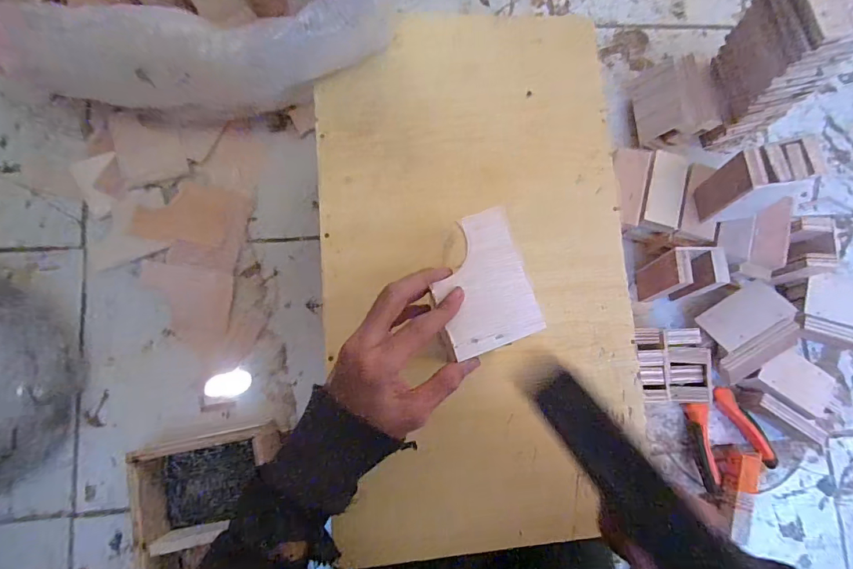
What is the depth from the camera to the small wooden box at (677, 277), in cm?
54.1
